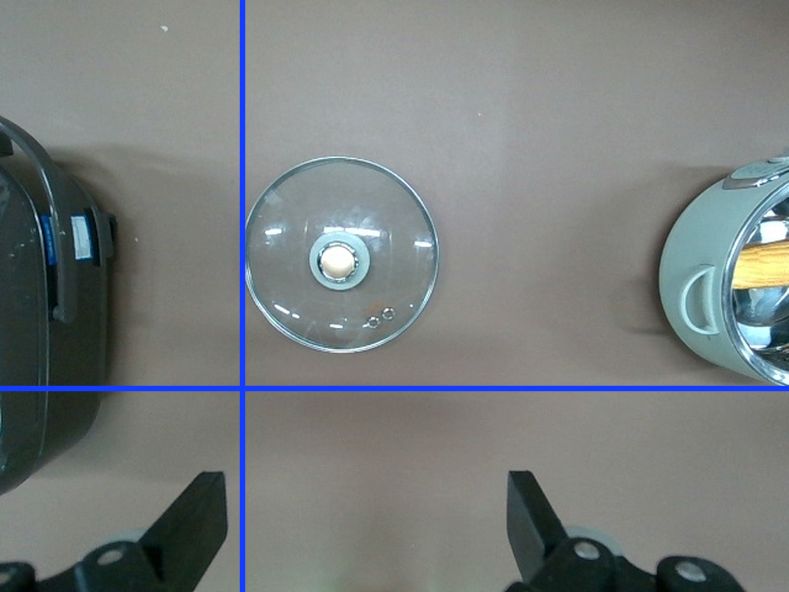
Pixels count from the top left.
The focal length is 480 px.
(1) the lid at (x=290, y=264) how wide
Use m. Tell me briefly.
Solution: Around 0.241 meters across.
